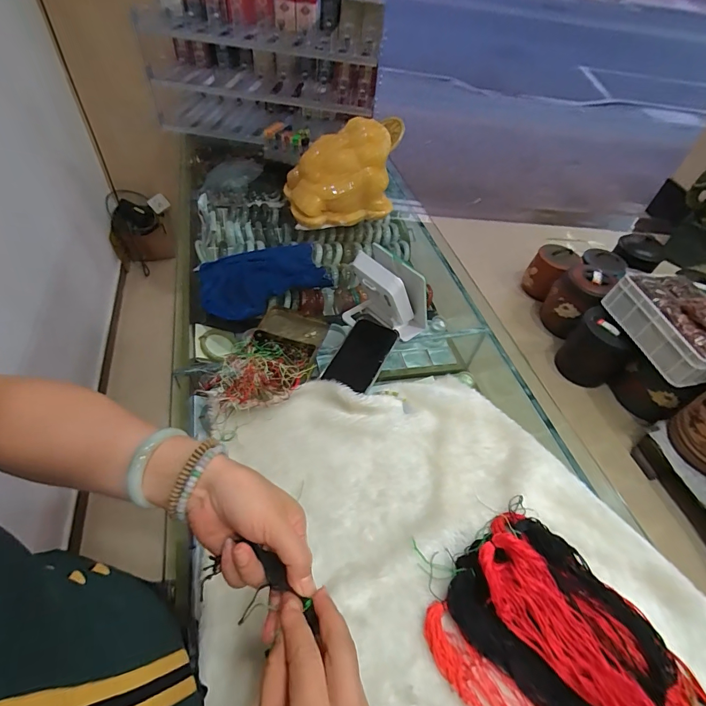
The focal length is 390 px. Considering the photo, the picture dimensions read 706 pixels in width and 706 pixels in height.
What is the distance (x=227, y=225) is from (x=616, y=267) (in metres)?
2.083

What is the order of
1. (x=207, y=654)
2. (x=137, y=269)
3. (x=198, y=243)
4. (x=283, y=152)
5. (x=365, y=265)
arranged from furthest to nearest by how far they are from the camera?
(x=137, y=269)
(x=283, y=152)
(x=198, y=243)
(x=365, y=265)
(x=207, y=654)

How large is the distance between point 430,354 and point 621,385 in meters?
1.323

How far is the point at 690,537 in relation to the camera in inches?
55.08

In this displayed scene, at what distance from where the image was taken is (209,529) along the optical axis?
30.2 cm

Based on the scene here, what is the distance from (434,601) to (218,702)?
0.764ft

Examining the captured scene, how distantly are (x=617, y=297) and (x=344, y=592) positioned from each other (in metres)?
1.697

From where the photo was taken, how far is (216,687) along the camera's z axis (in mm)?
376

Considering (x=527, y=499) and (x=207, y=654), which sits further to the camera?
(x=527, y=499)

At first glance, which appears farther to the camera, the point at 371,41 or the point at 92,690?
the point at 371,41

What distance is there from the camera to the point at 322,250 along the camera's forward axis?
93.4 cm

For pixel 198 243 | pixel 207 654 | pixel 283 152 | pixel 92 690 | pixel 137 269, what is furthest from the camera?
pixel 137 269

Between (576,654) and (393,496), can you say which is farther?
(393,496)

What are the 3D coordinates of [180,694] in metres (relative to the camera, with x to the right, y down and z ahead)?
(-0.127, 0.252, 0.290)

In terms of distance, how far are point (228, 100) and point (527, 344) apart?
5.450 feet

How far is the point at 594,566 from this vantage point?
47.7cm

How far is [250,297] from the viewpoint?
0.724m

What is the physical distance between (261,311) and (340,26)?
3.022 feet

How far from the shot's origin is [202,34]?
102.2 cm

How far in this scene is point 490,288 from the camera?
2.105 meters

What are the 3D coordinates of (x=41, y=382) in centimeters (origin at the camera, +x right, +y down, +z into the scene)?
(-26.6, 2.5, 33.5)

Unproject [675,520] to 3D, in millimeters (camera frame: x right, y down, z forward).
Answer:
(1184, 616, 1442)

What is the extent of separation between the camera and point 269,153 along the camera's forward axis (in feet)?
3.460
